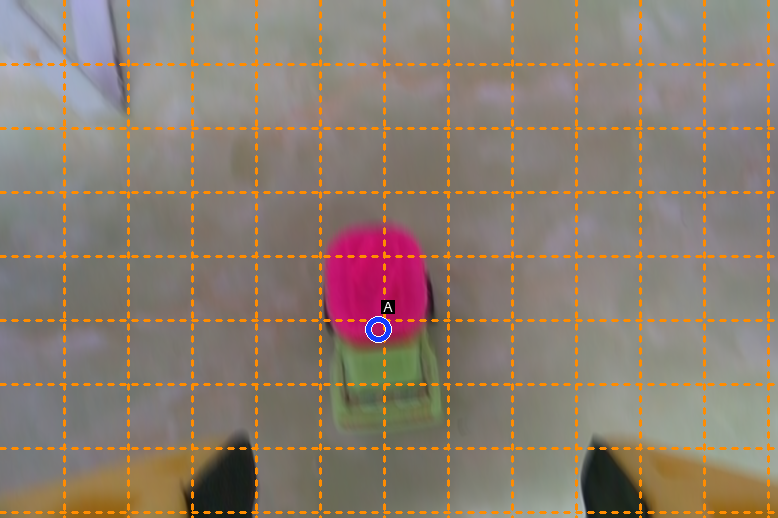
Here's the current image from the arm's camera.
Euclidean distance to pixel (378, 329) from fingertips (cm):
3.6
